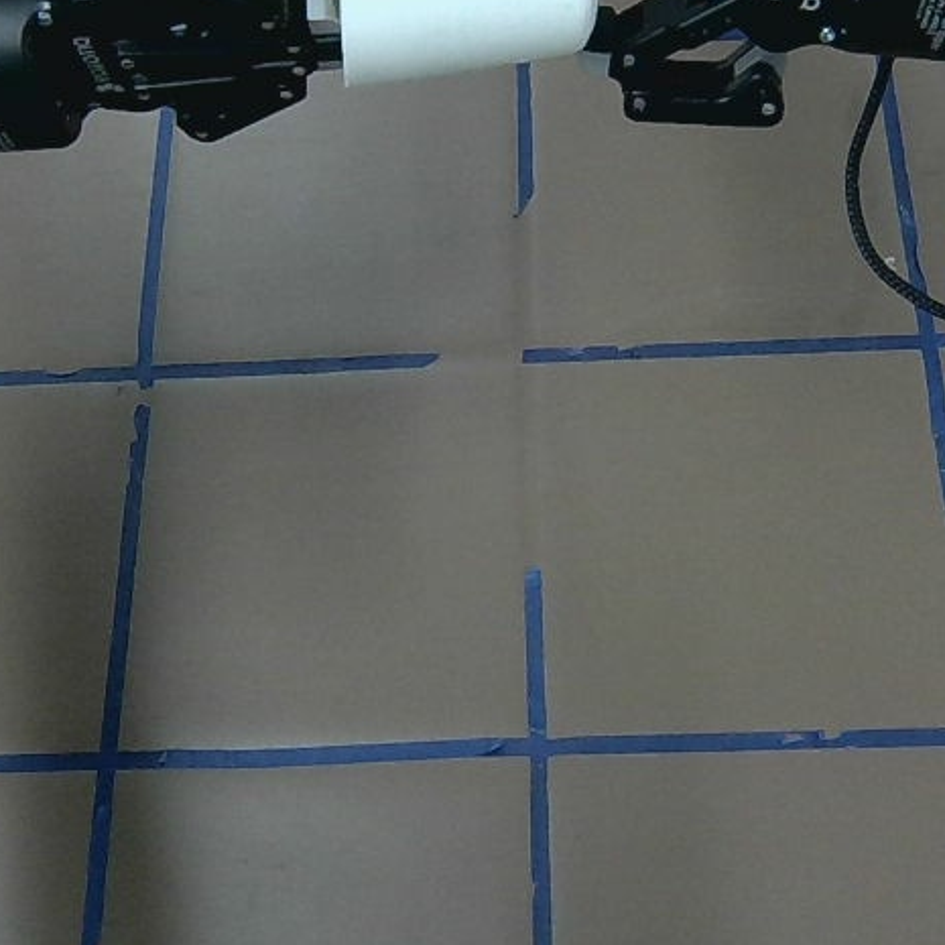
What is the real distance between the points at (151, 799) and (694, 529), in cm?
34.2
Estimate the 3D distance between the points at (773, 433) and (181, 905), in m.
0.429
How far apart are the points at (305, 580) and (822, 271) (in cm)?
37.5
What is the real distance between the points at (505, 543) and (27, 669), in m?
0.285
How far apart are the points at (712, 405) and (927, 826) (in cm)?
26.6
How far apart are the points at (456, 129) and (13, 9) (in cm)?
50.4
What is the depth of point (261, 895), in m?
0.762
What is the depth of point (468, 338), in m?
0.896
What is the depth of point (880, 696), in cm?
78.9
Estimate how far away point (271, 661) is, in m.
0.812
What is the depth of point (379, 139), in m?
0.956
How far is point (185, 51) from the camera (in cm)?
48.9
